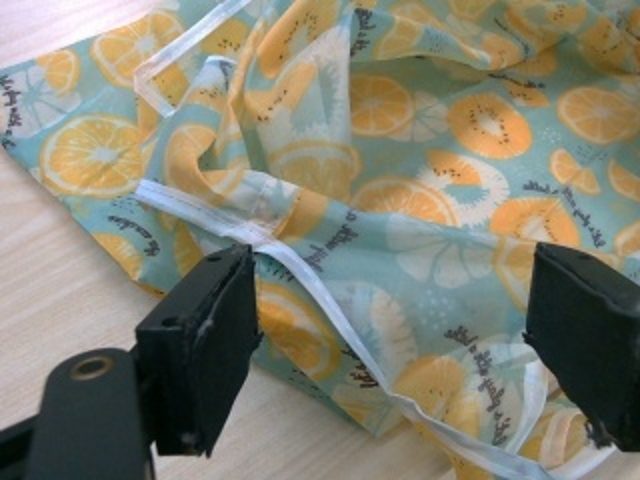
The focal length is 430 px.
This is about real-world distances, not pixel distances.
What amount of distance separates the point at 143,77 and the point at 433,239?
0.565ft

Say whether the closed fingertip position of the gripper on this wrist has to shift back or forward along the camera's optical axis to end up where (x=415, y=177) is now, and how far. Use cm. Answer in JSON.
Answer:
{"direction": "forward", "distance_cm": 9.8}

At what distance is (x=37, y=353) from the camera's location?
16.8 centimetres

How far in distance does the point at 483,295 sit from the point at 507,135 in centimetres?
13.0

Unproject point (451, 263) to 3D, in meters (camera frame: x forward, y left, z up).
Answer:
(0.128, -0.040, -0.007)

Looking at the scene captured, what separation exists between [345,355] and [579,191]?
15.8cm

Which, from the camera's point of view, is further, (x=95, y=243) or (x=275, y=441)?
(x=95, y=243)

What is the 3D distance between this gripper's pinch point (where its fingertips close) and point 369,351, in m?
0.026

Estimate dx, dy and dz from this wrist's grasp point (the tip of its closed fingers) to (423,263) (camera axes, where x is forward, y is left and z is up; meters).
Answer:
(0.016, -0.010, 0.000)

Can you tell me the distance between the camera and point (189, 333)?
6.6 centimetres

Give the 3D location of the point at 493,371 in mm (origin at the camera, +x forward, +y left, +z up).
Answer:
(134, -56, -42)

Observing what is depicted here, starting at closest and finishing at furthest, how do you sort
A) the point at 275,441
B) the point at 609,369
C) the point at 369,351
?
the point at 609,369 → the point at 369,351 → the point at 275,441

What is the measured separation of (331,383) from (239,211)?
0.060 m

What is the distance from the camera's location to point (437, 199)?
20.2 centimetres

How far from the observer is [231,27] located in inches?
9.36

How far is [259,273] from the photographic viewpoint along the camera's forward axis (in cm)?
12.1

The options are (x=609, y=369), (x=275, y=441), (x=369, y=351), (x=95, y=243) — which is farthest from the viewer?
(x=95, y=243)

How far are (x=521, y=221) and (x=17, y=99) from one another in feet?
0.801

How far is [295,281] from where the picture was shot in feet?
0.398

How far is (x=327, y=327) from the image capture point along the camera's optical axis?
0.121 meters

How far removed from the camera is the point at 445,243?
0.419ft

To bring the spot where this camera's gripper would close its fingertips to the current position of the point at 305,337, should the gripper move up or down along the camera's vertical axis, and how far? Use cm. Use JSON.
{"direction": "down", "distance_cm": 2.1}

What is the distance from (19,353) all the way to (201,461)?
0.262 ft

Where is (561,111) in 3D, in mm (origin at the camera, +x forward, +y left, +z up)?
(235, -138, 74)

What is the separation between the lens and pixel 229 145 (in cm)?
14.4

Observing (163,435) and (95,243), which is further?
(95,243)

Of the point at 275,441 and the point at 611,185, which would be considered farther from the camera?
the point at 611,185
